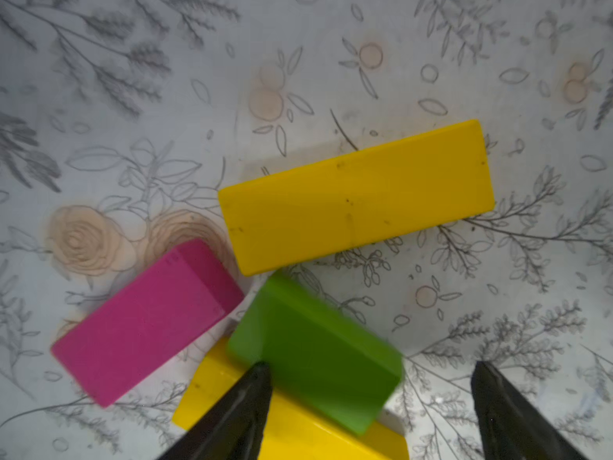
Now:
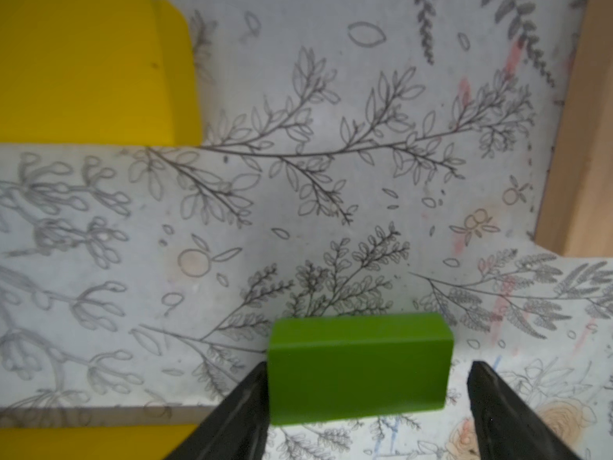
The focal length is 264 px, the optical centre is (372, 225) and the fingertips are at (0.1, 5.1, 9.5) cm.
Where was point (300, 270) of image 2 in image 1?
[497, 321]
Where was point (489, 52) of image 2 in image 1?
out of view
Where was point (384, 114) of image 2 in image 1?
[592, 218]
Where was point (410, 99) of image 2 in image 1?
out of view
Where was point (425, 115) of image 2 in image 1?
out of view
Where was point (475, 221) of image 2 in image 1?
out of view
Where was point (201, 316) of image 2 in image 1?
[415, 338]
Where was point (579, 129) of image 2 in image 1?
out of view
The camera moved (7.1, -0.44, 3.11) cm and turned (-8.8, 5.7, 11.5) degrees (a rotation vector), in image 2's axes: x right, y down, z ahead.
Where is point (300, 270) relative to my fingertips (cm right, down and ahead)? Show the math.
Match in image 1: (497, 321)
Lens distortion: small
Corrected for the turn = (497, 321) rotated by (8.8, -5.7, -11.5) degrees = (474, 253)
Parallax in x = 474 - 300 = 174 px
Pixels from centre = 474 - 372 = 102 px
Depth = (focal length * move right - pixels from centre * move ahead) / parallax = (264 * 7.1 - 102 * 3.11) / 174 = (1874.4 - 317.22) / 174 = 1557.18 / 174 = 8.9 cm
Right of the camera = (x - centre x) * depth / focal length = (300 - 372) * 8.9 / 264 = -2.4 cm
Down from the camera = (y - centre y) * depth / focal length = (270 - 225) * 8.9 / 264 = 1.5 cm
From the fingertips = (right, down, depth) - fingertips = (-2.4, 1.5, 8.9) - (0.1, 5.1, 9.5) = (-2.5, -3.6, -0.6) cm
Between the fingers? no
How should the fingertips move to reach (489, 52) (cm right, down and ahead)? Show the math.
Match in image 1: out of view, so can't triangulate
Depth: about 8.2 cm
Right of the camera: about 3.7 cm
Down from the camera: about -5.0 cm
From the fingertips = (right, down, depth) - fingertips = (3.7, -5.0, 8.2) - (0.1, 5.1, 9.5) = (3.6, -10.1, -1.3) cm
Between the fingers? no
